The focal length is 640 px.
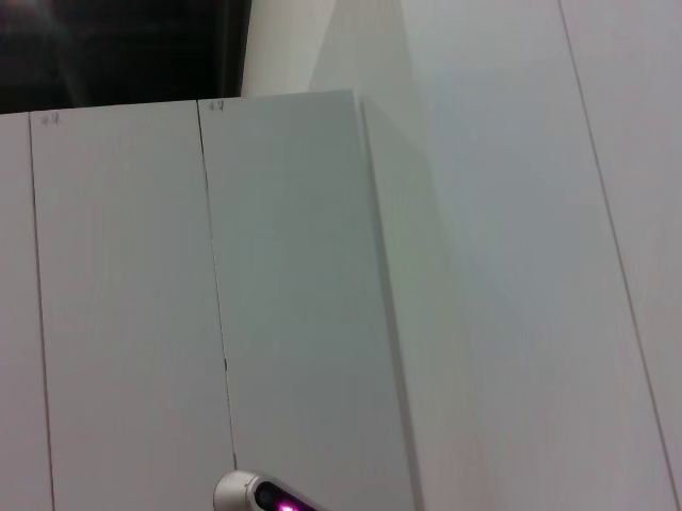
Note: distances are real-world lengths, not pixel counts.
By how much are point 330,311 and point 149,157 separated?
52.4 cm

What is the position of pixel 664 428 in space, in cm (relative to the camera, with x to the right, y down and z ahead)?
(27.8, 15.0, 57.2)

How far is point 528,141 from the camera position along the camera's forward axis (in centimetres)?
74.8

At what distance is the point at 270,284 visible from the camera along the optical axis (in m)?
1.35

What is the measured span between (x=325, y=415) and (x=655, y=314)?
2.688ft

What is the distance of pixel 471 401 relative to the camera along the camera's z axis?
3.119 ft

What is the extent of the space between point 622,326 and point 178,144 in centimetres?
107.6

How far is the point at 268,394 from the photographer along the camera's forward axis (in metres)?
1.29

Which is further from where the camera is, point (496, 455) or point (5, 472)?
point (5, 472)

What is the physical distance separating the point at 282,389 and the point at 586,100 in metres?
0.85

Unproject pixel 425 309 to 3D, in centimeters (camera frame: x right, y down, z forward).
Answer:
(13.3, 8.9, 110.2)

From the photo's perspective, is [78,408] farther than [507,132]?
Yes

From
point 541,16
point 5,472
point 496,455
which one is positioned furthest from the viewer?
point 5,472

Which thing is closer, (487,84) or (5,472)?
(487,84)

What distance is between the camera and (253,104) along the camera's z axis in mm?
1454

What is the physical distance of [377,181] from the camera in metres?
1.30

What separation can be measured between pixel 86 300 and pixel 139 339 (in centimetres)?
13.6

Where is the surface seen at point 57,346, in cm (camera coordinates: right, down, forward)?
(-58.3, 17.9, 130.5)

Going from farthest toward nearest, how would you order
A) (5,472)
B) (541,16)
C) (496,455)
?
(5,472) > (496,455) > (541,16)

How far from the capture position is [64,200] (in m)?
1.38

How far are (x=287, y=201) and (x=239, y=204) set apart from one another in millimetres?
103

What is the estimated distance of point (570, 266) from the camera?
2.252ft

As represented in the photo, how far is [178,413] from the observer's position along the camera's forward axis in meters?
1.28
